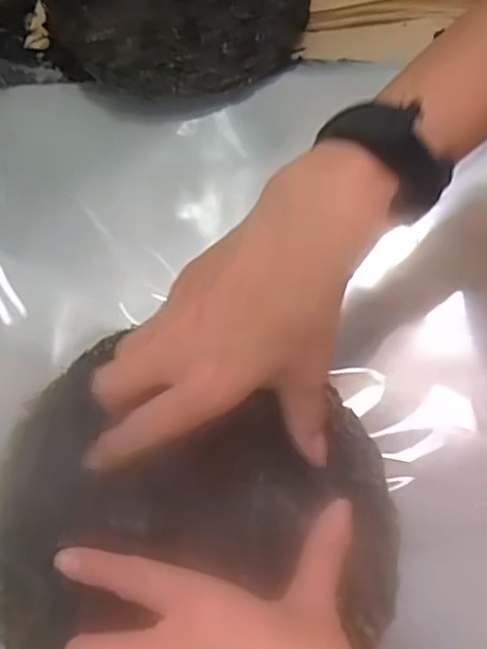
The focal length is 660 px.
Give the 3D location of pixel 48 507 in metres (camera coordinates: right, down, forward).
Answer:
(-0.098, 0.091, 0.355)

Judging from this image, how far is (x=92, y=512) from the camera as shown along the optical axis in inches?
13.95

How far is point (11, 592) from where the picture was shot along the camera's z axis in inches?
13.53

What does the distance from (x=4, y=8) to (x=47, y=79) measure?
0.094 m

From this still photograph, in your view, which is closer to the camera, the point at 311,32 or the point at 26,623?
the point at 26,623

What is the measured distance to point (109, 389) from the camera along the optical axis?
1.031 ft

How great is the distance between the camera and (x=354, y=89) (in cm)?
49.8

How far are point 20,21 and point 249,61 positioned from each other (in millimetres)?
215

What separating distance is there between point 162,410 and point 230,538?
0.088m

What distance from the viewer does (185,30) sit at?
19.22 inches

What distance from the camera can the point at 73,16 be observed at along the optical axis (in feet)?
1.573

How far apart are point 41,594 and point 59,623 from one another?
0.016 m

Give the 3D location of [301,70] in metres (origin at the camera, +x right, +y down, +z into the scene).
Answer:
(0.045, -0.198, 0.495)

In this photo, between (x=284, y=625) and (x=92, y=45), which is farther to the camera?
(x=92, y=45)

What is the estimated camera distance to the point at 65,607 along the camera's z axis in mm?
343

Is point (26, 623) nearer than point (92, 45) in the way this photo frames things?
Yes

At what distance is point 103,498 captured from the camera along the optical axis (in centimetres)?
35.5

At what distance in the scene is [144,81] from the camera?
47.4cm

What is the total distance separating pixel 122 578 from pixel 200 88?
331 millimetres

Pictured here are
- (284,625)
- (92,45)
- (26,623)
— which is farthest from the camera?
(92,45)

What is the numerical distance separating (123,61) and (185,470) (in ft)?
0.999

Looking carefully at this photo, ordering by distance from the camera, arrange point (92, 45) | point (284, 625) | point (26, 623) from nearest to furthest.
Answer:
point (284, 625) → point (26, 623) → point (92, 45)

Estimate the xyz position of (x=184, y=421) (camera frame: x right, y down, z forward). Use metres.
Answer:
(-0.025, 0.041, 0.298)
